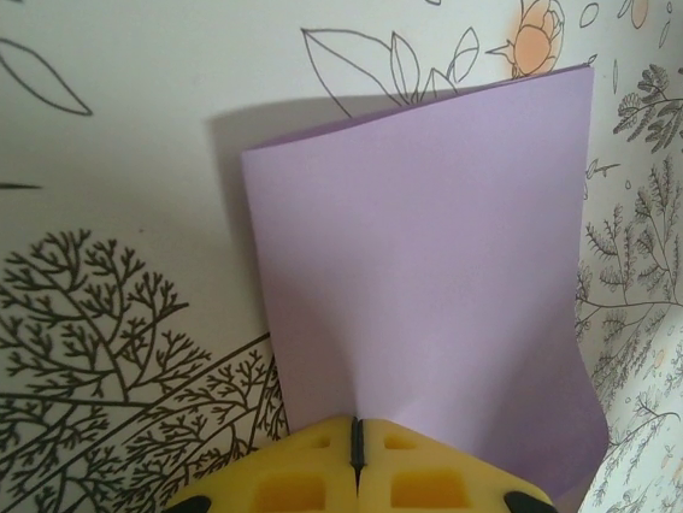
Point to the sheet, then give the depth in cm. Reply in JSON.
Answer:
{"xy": [428, 270], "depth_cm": 9.6}

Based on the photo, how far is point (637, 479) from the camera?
22.6 cm

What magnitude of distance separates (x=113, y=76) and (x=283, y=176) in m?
0.03

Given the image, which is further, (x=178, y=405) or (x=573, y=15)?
(x=573, y=15)

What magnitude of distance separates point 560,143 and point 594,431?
121 millimetres

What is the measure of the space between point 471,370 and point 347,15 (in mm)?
84

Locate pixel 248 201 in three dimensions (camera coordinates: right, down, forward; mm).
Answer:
(-14, -8, 70)

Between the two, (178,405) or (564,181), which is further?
(564,181)

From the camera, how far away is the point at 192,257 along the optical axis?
0.219 ft

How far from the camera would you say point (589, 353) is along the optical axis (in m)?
0.16

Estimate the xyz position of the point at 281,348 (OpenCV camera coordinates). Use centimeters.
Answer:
(-1.0, 1.6, 7.9)

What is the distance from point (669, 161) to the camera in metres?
0.16

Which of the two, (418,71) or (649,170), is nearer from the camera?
(418,71)

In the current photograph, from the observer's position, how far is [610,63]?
12.2 cm

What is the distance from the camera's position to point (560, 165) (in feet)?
0.39

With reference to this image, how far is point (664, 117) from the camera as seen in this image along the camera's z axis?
0.488 ft

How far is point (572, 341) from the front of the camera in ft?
0.48

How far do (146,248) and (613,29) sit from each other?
0.409 ft
